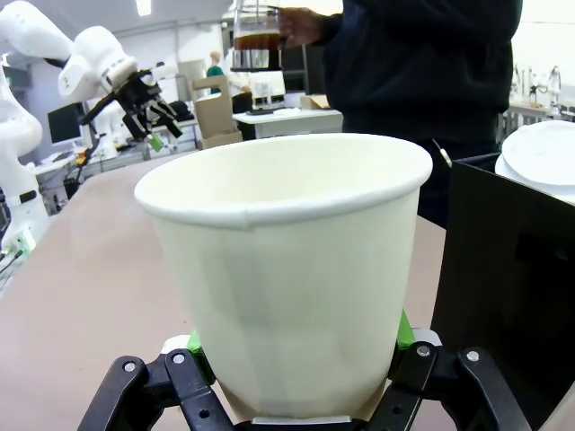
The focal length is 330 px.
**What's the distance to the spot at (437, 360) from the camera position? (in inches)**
3.5

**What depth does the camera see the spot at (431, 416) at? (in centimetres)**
16.4

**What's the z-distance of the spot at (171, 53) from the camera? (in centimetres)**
548.4

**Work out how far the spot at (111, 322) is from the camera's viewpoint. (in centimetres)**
27.9

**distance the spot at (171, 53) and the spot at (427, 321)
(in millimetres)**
6671

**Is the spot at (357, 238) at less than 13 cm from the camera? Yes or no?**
Yes.

